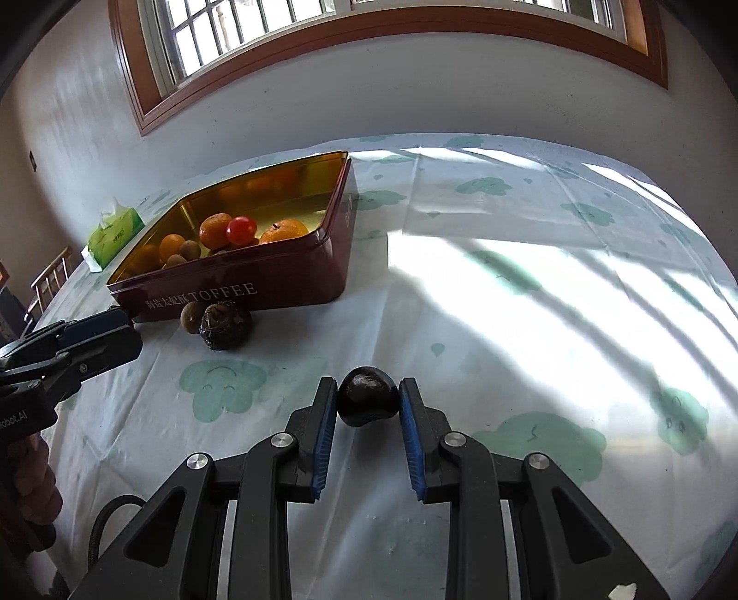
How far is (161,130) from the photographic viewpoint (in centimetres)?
60.5

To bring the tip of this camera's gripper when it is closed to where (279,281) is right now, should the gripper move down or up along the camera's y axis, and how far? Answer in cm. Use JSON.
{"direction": "up", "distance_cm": 5.6}

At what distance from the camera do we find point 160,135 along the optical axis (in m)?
0.62

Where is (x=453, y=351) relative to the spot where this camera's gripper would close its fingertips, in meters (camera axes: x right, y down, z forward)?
(0.044, -0.016, 0.015)

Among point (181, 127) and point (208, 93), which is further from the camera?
point (181, 127)

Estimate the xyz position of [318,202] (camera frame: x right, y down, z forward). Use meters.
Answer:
(-0.053, -0.120, 0.289)

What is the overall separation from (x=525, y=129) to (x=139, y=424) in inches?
29.42

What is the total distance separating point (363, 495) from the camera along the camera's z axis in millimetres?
104

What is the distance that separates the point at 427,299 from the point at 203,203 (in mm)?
313

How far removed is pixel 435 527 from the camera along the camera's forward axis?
89 mm

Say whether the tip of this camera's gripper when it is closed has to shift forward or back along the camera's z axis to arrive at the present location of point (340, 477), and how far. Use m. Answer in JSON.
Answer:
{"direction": "back", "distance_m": 0.019}

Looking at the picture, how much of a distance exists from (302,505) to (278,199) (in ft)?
1.02

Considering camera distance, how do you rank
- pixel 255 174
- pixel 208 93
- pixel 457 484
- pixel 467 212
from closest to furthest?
1. pixel 457 484
2. pixel 467 212
3. pixel 255 174
4. pixel 208 93

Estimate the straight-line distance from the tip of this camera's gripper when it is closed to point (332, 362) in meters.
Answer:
0.03

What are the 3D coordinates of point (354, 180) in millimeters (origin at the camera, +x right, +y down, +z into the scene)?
(-13, -129, 254)

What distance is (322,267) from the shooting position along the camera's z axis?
0.551ft

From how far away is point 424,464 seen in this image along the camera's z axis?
0.07 metres

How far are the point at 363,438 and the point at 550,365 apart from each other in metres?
0.10

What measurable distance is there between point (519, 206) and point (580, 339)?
0.16m

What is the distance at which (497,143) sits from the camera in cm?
36.1

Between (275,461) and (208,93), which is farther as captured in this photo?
(208,93)

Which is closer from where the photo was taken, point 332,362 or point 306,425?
point 306,425

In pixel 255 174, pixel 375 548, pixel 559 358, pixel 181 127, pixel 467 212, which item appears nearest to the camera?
pixel 375 548

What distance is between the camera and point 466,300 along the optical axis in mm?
166

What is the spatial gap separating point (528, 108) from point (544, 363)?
0.58 m

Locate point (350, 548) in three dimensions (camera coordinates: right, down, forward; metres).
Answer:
(-0.007, 0.097, 0.087)

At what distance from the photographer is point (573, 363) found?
4.88 inches
